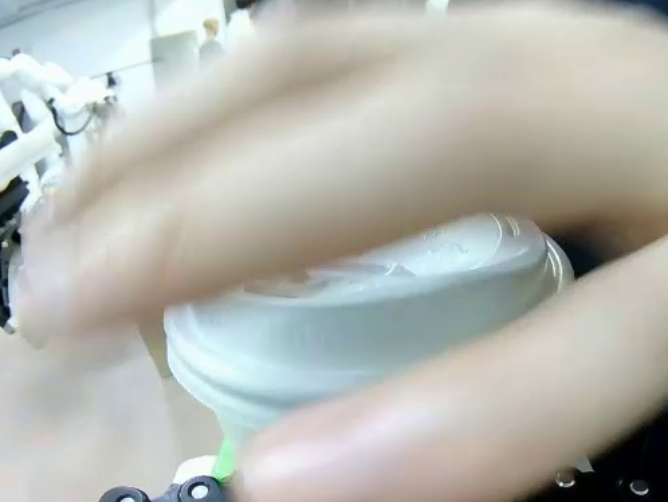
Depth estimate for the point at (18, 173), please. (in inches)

13.8 inches.

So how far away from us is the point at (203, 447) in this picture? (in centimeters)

36.2 centimeters.

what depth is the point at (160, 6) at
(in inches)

207.5 inches.

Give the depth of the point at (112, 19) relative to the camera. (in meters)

5.090 meters.

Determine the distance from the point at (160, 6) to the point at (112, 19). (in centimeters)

61.7 centimeters.

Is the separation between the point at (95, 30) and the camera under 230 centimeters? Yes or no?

No.

